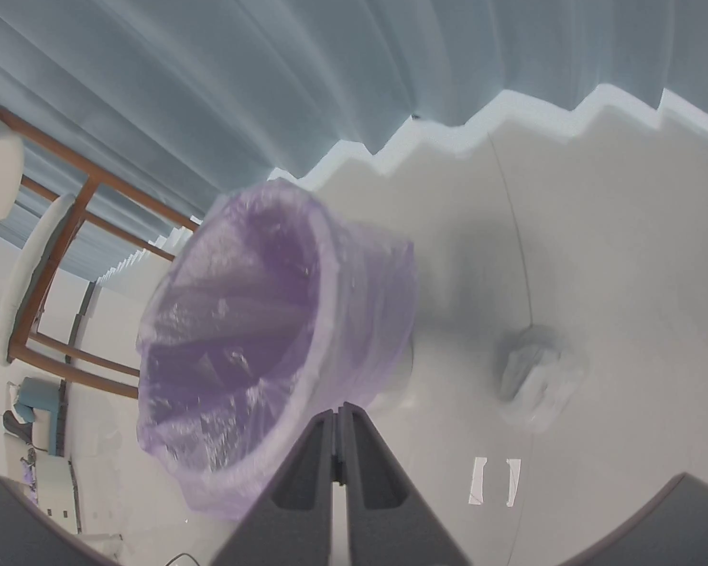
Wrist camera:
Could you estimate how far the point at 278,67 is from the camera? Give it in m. 0.372 m from the camera.
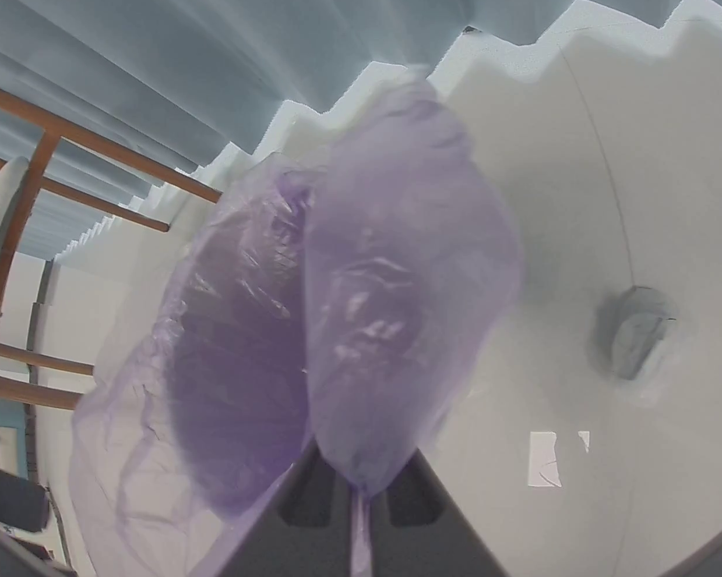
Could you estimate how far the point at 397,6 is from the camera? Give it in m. 0.279 m from the camera.
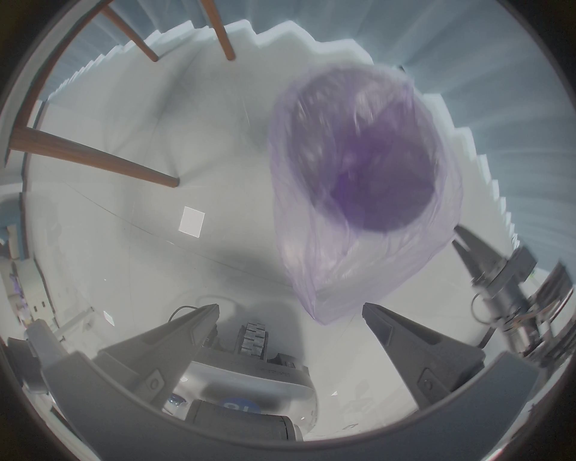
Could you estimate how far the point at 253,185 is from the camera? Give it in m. 0.377 m from the camera.
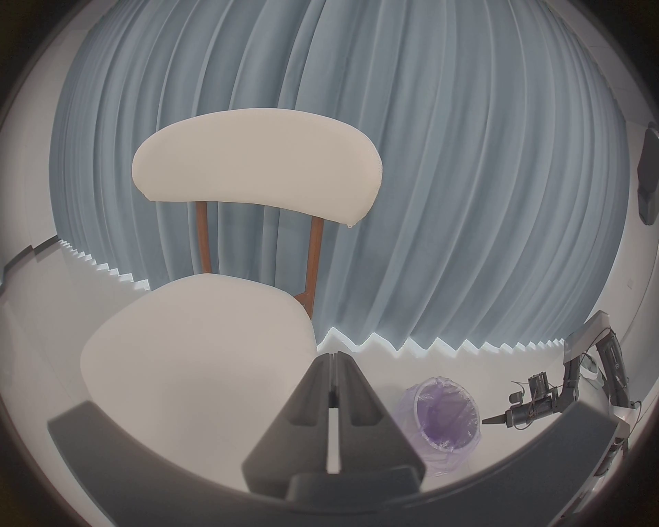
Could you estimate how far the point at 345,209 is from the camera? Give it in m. 0.272 m from the camera.
